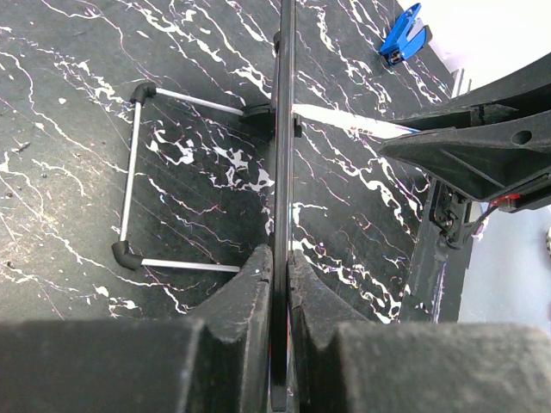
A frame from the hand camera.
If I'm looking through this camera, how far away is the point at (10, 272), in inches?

9.4in

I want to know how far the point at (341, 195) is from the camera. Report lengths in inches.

17.4in

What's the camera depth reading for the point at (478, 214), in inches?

23.7in

